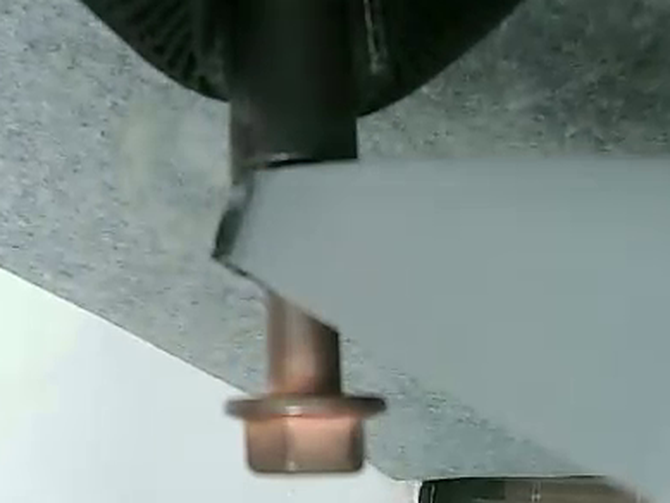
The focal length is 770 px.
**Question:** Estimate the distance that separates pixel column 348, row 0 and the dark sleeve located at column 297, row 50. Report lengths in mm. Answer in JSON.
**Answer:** {"estimate_mm": 14}

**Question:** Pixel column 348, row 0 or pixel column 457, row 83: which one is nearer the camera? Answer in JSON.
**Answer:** {"estimate": "pixel column 348, row 0"}

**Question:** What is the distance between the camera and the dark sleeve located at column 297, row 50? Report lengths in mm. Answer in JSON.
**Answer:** {"estimate_mm": 107}

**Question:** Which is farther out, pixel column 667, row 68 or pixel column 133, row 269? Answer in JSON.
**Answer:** {"estimate": "pixel column 133, row 269"}

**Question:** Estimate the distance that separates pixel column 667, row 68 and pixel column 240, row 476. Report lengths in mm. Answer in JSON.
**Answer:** {"estimate_mm": 431}

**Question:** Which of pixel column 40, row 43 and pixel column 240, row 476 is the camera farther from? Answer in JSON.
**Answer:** {"estimate": "pixel column 240, row 476"}

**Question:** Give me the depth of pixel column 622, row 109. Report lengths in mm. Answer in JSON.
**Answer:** {"estimate_mm": 283}

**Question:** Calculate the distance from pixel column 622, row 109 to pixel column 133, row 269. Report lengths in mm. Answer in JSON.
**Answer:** {"estimate_mm": 290}

